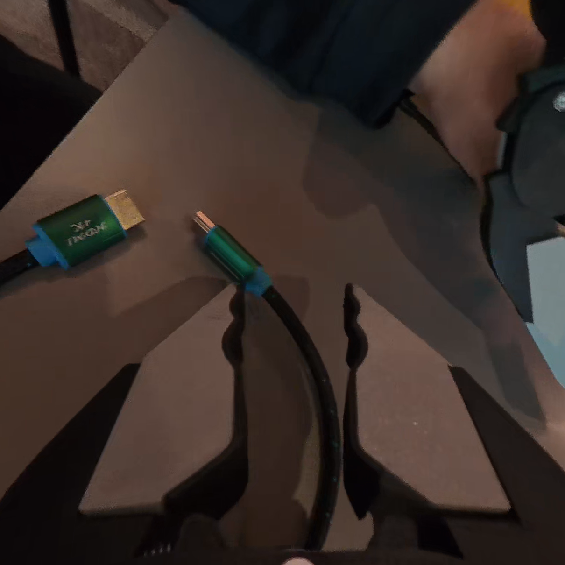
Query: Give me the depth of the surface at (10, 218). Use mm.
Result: 155 mm from the camera.
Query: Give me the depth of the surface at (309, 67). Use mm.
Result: 212 mm from the camera.
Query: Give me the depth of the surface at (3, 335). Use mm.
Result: 139 mm from the camera.
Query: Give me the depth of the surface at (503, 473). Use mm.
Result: 63 mm from the camera.
